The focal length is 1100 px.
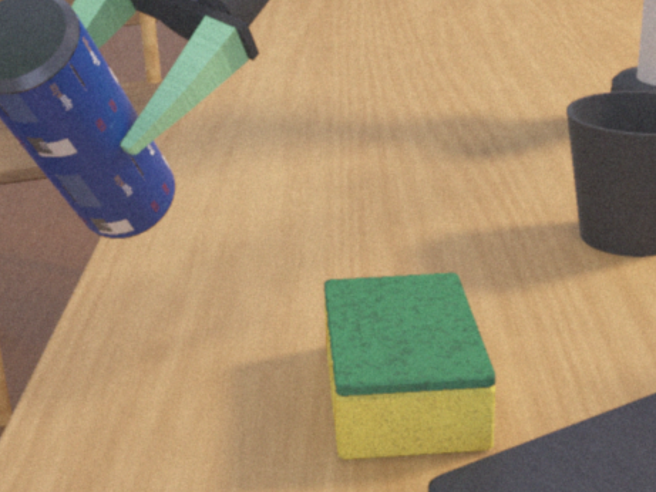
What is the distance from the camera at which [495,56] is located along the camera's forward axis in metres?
1.100

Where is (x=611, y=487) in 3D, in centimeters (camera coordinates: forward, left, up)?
(42.8, -11.2, -9.5)

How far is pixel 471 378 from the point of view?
0.458m

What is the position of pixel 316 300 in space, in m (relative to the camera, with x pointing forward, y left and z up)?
(0.615, 0.006, -0.031)

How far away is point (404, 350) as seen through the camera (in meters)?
0.481

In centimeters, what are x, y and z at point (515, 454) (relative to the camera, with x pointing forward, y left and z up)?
(45.1, -7.8, -8.7)

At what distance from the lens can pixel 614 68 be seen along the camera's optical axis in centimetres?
104.2

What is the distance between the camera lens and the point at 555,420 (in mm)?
495

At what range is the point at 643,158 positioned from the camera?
2.026 feet

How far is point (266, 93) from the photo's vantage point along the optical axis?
3.295 feet

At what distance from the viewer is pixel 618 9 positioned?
128.0 centimetres

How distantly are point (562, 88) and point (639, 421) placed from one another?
56.5 cm

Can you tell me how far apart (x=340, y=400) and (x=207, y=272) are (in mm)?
216

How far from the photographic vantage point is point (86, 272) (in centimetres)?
66.1
